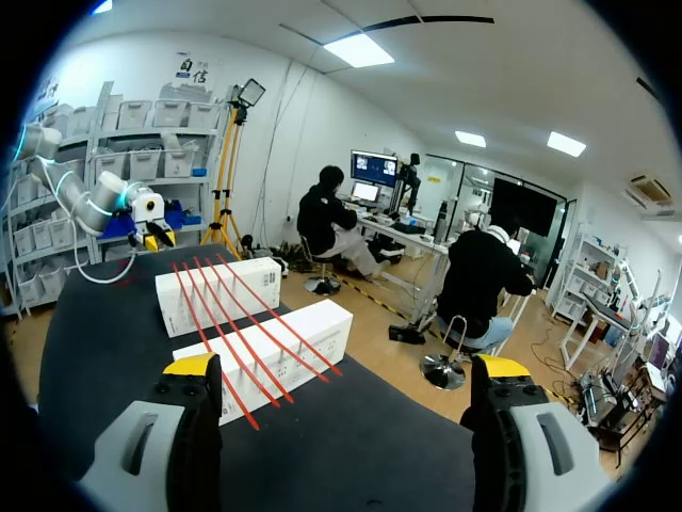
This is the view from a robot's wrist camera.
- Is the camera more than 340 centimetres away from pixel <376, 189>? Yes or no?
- no
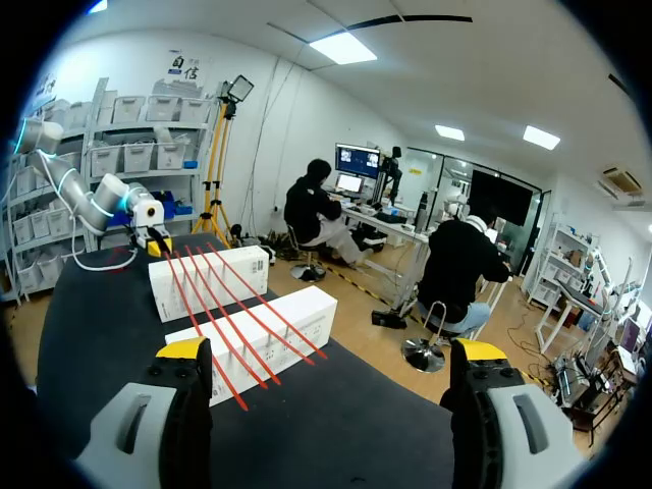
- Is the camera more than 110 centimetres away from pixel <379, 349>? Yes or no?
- yes
